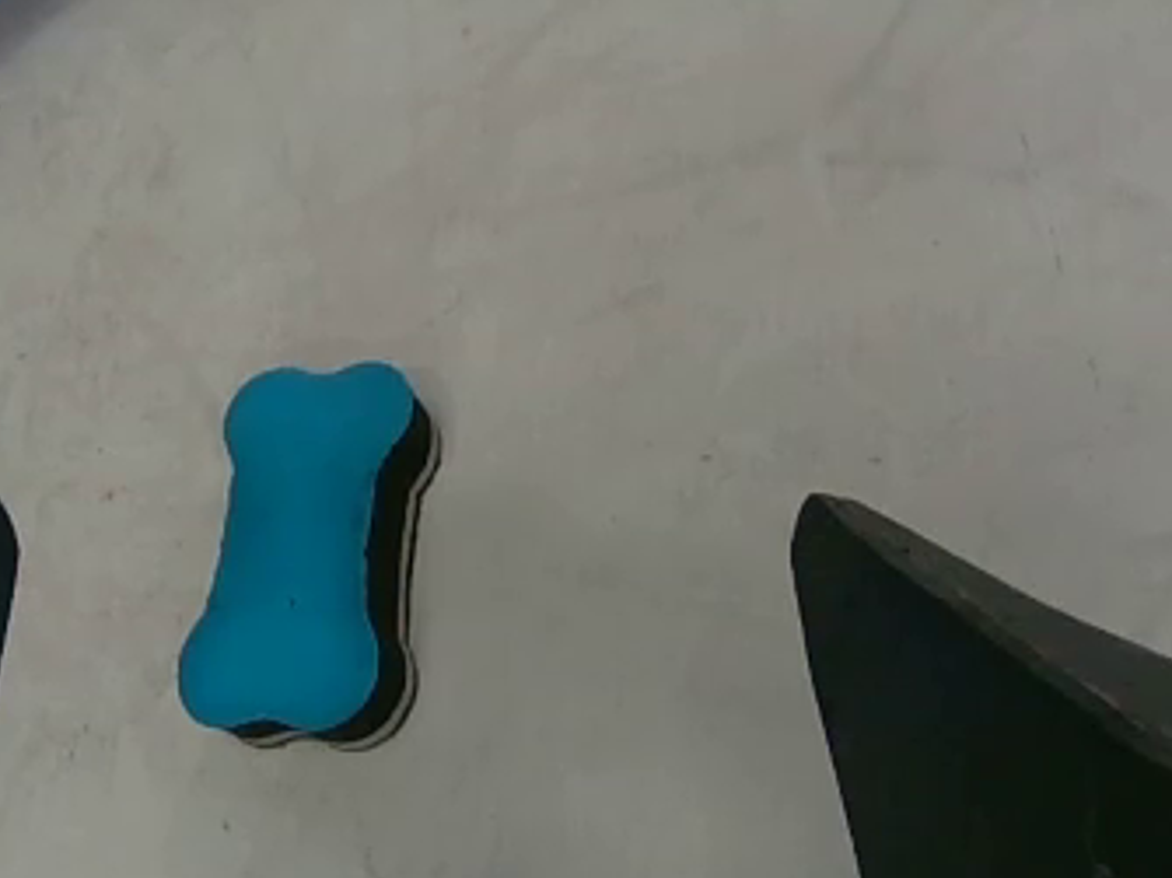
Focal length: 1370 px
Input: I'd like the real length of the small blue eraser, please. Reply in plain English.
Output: 2.8 inches or so.
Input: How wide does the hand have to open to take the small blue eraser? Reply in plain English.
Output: Around 1.4 inches, I'd say.
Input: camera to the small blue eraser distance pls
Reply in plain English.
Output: Maybe 9.5 inches.
